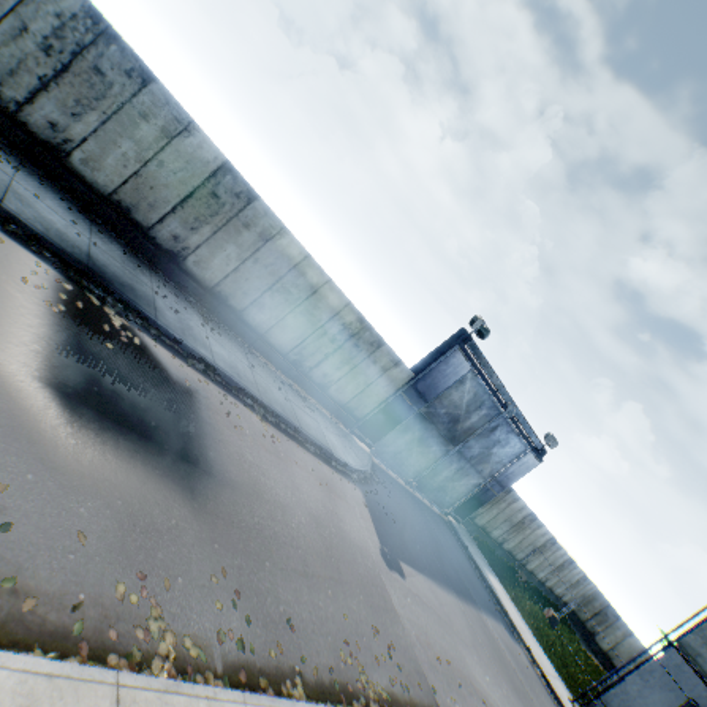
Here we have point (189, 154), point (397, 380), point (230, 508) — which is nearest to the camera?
point (230, 508)

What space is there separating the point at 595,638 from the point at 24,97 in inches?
2035

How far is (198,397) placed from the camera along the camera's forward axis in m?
11.0

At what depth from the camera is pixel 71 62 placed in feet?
33.8

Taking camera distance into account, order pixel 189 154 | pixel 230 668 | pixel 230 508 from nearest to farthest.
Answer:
pixel 230 668
pixel 230 508
pixel 189 154

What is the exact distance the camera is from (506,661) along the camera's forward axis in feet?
59.9

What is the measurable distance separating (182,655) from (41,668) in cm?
199

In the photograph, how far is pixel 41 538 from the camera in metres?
5.44

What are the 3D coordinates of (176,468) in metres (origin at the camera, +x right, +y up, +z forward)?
(-2.95, -1.89, 8.49)

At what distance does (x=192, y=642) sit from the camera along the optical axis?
6325 mm

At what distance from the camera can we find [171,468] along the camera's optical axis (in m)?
8.37

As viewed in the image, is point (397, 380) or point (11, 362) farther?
point (397, 380)

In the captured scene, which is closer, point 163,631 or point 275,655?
point 163,631

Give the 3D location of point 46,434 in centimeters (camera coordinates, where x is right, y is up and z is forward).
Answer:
(-392, -101, 646)

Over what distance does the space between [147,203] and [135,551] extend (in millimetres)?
9094

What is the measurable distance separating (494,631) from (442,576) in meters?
3.39

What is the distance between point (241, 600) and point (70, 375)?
167 inches

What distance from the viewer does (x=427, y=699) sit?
35.8 feet

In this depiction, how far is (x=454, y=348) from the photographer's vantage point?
1982 centimetres

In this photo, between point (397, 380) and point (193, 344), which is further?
point (397, 380)

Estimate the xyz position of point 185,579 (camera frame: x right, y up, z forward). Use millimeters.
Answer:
(-2260, -3012, 6953)

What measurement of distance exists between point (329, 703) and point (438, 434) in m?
15.7

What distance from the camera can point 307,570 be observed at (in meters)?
10.1
